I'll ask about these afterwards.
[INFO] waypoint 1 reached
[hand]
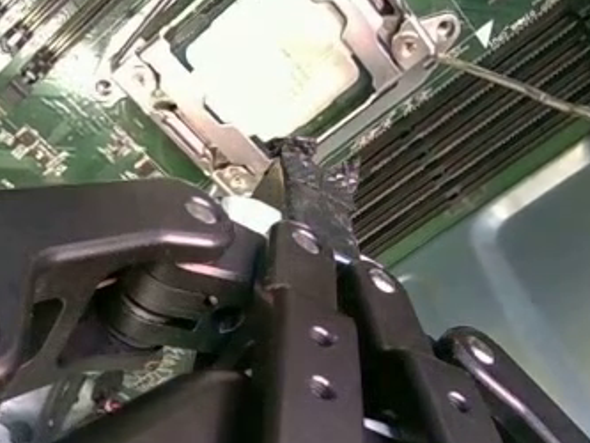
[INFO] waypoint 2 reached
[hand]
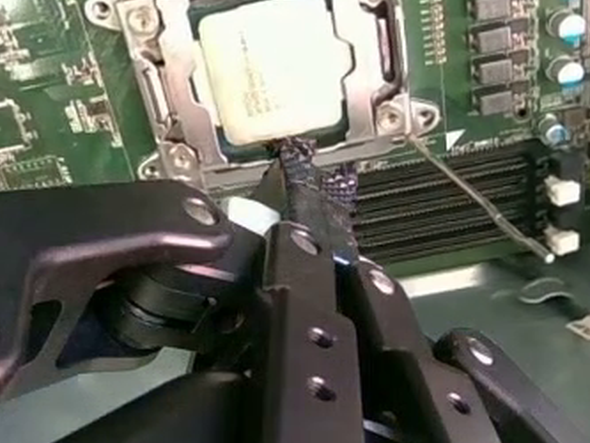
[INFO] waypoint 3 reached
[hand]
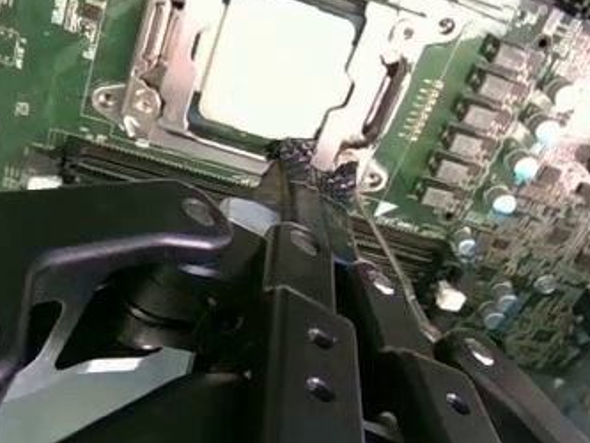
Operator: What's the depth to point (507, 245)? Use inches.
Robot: 10.5 inches.
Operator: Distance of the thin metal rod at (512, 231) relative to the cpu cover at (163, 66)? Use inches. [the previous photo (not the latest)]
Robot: 5.4 inches.
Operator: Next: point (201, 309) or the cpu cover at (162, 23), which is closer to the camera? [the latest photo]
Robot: Point (201, 309).
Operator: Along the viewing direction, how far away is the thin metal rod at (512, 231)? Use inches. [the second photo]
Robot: 10.2 inches.
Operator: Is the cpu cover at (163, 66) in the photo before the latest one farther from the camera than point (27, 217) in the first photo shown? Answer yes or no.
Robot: Yes.
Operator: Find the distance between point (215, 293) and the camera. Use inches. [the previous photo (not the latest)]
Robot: 4.3 inches.
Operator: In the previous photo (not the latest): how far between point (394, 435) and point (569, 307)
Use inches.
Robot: 6.8 inches.
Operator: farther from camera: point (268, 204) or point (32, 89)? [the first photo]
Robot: Point (32, 89).
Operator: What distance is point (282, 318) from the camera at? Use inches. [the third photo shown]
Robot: 3.7 inches.
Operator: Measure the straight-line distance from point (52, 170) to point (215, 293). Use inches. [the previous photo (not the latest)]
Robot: 5.8 inches.
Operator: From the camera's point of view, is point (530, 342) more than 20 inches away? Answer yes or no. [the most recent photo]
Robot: No.
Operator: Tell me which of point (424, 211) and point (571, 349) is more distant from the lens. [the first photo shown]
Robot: Point (424, 211).
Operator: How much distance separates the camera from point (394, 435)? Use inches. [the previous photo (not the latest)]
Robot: 3.6 inches.
